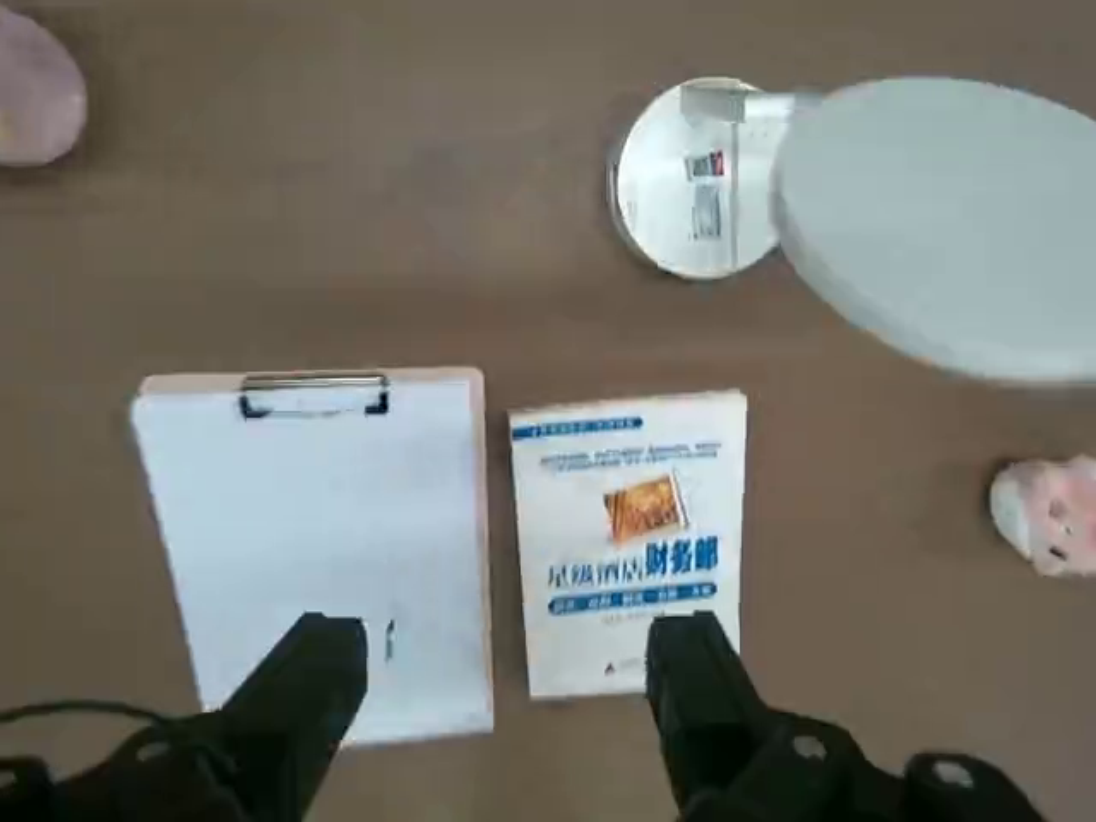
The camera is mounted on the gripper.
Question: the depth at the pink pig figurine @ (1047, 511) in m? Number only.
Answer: 0.484

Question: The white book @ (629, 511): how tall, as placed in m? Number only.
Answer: 0.017

